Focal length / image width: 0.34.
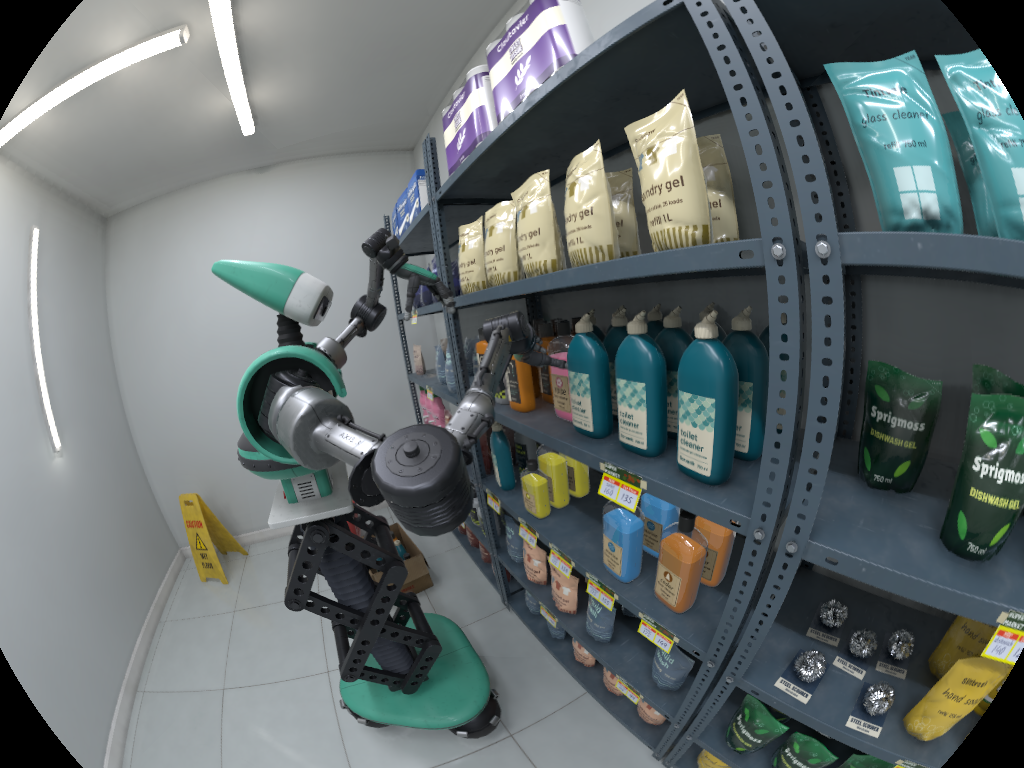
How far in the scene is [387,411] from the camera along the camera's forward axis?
2411mm

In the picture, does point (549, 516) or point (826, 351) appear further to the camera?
point (549, 516)

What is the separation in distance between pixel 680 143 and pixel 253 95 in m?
1.976

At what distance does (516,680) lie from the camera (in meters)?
1.010

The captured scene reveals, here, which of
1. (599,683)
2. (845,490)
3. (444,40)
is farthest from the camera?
(444,40)

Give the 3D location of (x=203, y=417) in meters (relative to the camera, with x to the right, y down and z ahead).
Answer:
(-2.131, 0.231, 1.723)

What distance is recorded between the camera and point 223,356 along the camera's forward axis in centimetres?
176.7

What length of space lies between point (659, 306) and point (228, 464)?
106.43 inches

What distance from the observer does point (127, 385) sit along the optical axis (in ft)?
4.456

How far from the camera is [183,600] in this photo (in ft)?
3.969

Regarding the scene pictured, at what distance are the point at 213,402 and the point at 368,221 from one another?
1684mm

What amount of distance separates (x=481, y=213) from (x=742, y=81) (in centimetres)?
122.5

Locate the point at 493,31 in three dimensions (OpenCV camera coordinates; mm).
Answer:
(-84, -1610, 998)

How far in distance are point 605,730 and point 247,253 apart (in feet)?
10.227

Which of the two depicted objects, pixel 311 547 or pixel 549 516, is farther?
pixel 549 516

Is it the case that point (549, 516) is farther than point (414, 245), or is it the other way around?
point (414, 245)

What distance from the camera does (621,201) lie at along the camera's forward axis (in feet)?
2.018

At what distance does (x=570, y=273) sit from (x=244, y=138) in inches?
88.13

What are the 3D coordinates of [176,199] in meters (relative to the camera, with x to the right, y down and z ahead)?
(-2.360, -1.298, 1.362)

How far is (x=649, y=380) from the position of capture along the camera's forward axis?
0.528 metres

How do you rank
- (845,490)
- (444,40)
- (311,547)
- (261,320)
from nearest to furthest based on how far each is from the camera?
(845,490), (311,547), (444,40), (261,320)

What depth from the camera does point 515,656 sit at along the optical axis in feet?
3.713

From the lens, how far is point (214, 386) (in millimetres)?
1752
